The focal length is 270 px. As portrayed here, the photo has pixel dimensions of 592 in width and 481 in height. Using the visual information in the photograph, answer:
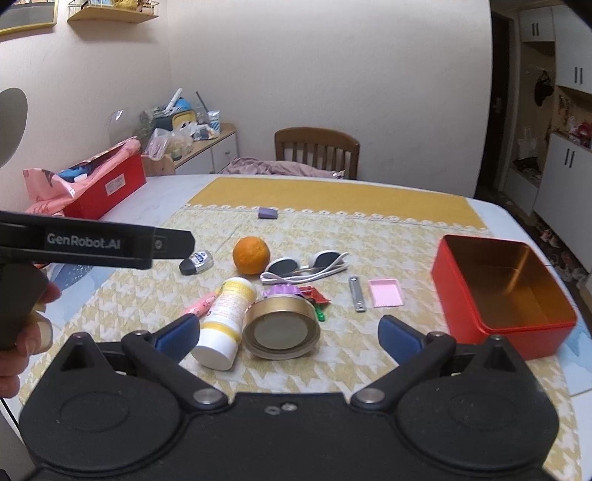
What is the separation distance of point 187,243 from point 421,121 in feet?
4.344

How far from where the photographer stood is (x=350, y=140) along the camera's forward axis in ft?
3.499

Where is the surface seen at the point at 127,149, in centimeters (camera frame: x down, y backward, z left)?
(-29.2, -64.3, 46.0)

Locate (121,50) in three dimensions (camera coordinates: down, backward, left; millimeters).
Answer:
(-841, -746, 696)

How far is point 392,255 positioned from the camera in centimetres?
42.6

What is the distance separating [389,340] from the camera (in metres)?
0.116

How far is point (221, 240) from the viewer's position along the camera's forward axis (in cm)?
47.9

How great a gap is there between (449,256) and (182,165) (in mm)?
850

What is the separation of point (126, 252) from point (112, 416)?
7.8cm

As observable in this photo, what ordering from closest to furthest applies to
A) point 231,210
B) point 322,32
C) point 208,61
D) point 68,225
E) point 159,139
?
point 68,225, point 231,210, point 159,139, point 322,32, point 208,61

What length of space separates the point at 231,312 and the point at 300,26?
1.299 metres

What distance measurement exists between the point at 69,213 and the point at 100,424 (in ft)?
2.366

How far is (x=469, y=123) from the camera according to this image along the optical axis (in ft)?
3.425

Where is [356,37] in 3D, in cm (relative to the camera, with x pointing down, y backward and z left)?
(-97.9, -94.7, -30.4)

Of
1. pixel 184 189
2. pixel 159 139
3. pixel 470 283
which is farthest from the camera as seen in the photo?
pixel 159 139

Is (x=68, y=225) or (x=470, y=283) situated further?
(x=470, y=283)

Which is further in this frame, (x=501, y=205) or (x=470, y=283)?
(x=501, y=205)

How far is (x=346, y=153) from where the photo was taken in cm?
115.7

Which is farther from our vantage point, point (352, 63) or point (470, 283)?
point (352, 63)

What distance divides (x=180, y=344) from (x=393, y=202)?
57.3 centimetres

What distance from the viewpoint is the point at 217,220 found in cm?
54.1

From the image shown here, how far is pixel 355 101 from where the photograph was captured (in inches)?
44.41

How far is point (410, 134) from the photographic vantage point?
3.805 ft
